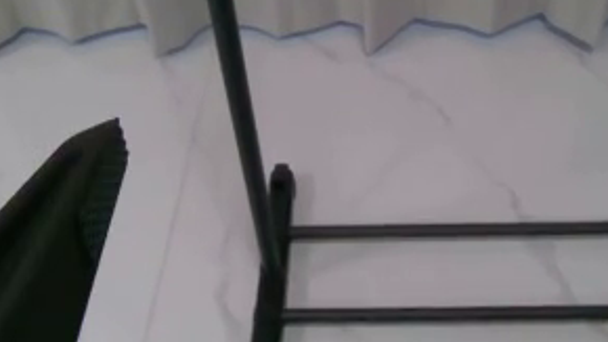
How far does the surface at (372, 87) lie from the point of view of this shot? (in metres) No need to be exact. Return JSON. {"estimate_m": 1.25}
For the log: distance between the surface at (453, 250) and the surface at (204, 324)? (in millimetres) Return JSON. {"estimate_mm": 364}
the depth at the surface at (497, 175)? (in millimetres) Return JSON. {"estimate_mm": 1070}
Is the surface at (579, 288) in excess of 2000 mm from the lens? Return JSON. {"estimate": false}
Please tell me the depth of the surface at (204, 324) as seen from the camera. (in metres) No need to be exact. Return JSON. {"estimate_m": 0.91}
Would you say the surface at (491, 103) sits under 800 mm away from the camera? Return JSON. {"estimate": false}
